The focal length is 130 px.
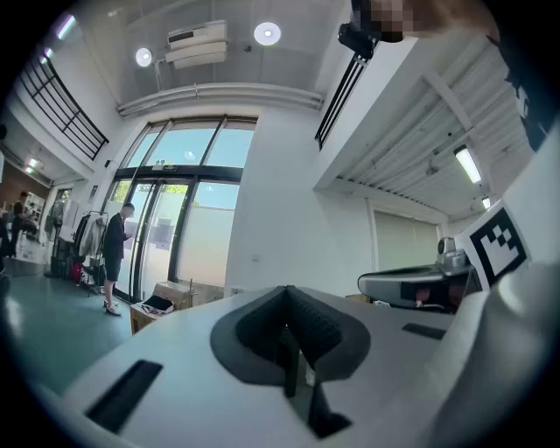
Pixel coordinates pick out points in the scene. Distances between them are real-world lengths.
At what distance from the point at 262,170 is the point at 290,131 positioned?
4.056ft

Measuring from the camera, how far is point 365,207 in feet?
7.38

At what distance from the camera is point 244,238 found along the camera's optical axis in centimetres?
171.5

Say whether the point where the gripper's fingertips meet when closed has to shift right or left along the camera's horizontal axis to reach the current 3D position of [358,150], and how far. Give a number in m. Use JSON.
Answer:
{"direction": "right", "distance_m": 0.850}

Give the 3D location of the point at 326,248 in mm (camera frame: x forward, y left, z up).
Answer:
(1870, -657, -380)

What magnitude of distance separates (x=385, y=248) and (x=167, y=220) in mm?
4131

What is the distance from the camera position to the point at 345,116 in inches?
46.05

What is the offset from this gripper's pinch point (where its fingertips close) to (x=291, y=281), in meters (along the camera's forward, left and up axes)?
(1.538, -0.117, -0.726)

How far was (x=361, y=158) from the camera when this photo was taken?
1660 millimetres

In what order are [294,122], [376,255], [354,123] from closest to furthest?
[354,123]
[376,255]
[294,122]

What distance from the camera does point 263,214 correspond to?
1.85 metres

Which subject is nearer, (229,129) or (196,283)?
(196,283)

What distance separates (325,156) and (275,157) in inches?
35.19

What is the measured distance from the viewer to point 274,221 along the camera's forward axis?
185.4 cm

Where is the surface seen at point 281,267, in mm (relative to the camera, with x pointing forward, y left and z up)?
(1687, 13, -596)

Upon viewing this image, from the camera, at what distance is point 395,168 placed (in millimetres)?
1657

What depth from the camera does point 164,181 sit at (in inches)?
81.05

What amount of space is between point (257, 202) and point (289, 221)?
0.54m

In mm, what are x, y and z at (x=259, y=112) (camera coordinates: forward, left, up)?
(2726, 576, 2776)

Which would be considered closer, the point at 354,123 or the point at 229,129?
the point at 354,123

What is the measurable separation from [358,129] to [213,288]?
2.67m

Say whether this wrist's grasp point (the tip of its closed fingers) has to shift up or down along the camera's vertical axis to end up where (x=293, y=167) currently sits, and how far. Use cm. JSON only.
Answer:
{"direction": "up", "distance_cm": 100.6}

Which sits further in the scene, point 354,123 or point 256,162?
point 256,162

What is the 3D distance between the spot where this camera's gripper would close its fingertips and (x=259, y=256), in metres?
1.65

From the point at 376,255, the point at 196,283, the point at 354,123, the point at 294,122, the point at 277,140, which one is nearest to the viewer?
the point at 354,123

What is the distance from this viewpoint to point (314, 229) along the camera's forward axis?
1.92m

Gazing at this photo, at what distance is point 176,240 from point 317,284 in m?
2.27
